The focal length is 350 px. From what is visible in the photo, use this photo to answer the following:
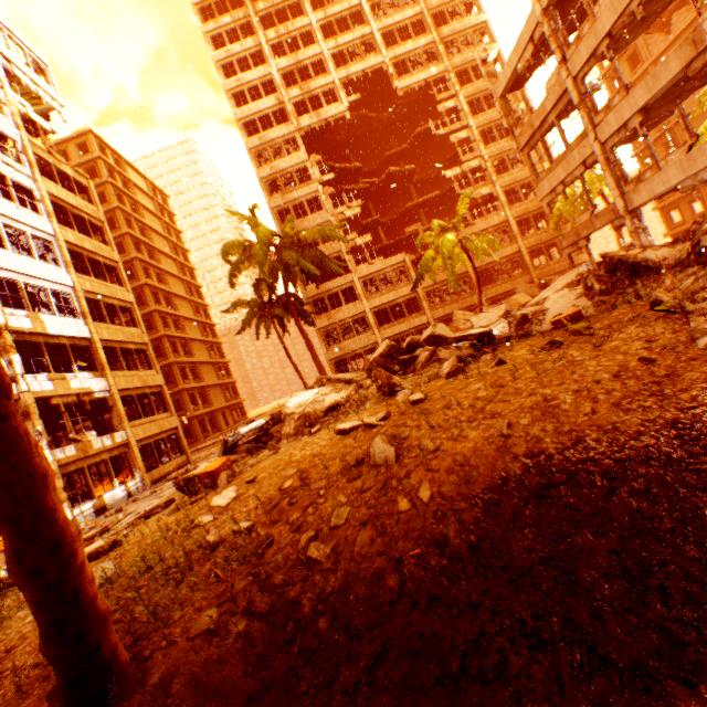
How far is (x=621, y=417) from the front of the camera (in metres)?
3.83

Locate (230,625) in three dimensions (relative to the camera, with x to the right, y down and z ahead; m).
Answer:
(-1.24, 2.75, 3.57)

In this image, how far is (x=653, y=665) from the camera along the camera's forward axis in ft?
7.97

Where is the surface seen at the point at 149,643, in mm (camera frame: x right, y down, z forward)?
(-2035, 2895, 3529)

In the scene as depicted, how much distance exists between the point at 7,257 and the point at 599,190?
3666cm

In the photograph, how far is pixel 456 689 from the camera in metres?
2.68

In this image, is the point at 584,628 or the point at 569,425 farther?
the point at 569,425

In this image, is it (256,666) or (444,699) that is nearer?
(444,699)

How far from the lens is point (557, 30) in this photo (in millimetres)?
14828

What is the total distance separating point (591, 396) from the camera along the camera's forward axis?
4.23 metres

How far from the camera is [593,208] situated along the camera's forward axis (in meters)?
16.3

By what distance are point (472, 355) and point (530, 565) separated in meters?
5.92

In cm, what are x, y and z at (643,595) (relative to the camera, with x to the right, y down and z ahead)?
(225, 188, 274)

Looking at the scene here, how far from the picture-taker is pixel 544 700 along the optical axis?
2.48 m

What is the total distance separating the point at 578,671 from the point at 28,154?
2923 centimetres

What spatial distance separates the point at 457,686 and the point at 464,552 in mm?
1009

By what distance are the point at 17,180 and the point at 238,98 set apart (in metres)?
23.9

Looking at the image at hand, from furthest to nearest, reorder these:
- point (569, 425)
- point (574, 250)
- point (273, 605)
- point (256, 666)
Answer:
point (574, 250)
point (569, 425)
point (273, 605)
point (256, 666)

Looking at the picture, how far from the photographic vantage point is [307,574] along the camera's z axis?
12.9 feet

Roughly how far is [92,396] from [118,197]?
34471 millimetres

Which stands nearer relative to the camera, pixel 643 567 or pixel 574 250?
pixel 643 567

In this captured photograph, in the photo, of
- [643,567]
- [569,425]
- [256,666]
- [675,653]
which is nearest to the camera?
[675,653]

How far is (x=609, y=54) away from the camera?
13031 mm
